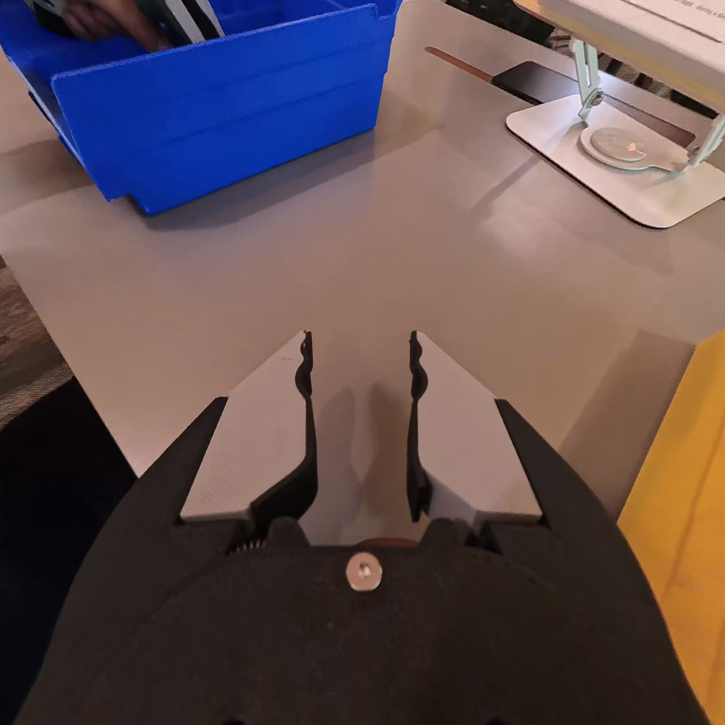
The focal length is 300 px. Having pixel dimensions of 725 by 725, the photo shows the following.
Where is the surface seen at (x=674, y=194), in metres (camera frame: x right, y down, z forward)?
(0.333, -0.179, 0.324)

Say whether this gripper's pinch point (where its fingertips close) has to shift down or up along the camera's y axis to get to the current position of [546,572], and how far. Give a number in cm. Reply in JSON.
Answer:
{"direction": "down", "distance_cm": 5.1}

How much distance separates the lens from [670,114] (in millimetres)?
412

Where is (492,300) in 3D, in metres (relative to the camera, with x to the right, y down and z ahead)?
(0.107, -0.052, 0.251)

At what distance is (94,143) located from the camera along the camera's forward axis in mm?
204

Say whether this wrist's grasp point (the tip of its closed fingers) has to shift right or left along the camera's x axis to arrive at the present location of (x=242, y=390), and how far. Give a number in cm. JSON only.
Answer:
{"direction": "left", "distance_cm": 3.7}

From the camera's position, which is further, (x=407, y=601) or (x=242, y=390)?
(x=242, y=390)

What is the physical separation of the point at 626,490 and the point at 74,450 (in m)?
0.441

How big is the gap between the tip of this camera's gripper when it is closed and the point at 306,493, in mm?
93

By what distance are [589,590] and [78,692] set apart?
0.077 metres

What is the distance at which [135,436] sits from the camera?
187 mm

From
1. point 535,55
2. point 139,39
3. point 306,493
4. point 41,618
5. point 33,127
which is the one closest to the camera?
point 306,493

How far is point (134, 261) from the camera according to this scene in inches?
9.69

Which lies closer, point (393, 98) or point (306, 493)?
point (306, 493)

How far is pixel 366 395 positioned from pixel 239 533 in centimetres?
15.0

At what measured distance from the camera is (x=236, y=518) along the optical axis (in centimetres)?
6.1

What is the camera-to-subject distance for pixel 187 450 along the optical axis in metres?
0.075

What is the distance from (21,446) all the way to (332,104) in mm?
427

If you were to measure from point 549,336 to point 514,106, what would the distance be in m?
0.356

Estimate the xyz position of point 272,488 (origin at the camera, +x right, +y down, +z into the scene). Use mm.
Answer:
(-20, 28, 66)

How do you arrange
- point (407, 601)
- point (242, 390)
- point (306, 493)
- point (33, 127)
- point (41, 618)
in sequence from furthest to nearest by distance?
1. point (33, 127)
2. point (41, 618)
3. point (242, 390)
4. point (306, 493)
5. point (407, 601)

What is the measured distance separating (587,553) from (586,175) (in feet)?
1.366

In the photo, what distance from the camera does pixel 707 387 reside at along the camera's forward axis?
0.623 feet

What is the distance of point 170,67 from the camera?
198mm

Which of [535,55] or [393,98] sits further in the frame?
[535,55]

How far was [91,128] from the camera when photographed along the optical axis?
7.80 inches

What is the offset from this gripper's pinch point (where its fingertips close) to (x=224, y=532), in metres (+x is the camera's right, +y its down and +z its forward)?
(-0.026, 0.047, -0.094)
